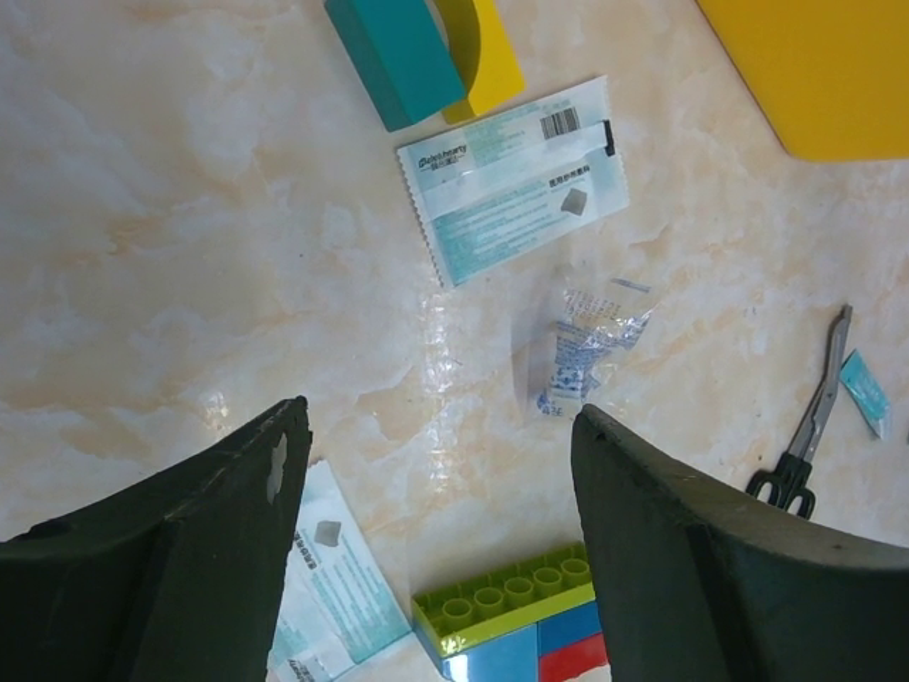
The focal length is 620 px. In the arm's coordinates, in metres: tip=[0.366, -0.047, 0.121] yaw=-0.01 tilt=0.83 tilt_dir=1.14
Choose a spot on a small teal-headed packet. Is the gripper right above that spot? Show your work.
Small teal-headed packet: at (861, 384)
Spot straight below the gripper: (328, 357)
Gap right in the image ~ 0.343 m
Gap up in the image ~ -0.041 m
Image right, in the arm's axes = (cos(yaw), sin(yaw)) = (cos(-0.01), sin(-0.01)) = (1.000, -0.010)
Image up, in the arm's axes = (-sin(yaw), cos(yaw)) = (0.010, 1.000)
Move = gap right * image right + gap up * image up = 0.343 * (1.000, -0.010) + (-0.041) * (0.010, 1.000) = (0.343, -0.044) m
Goal = tip + move = (0.366, -0.047) + (0.343, -0.044) = (0.709, -0.091) m
Distance to move = sqrt(0.343**2 + (-0.044)**2) = 0.346 m
Lined up (within 0.02 m)? 0.346 >= 0.02, so no
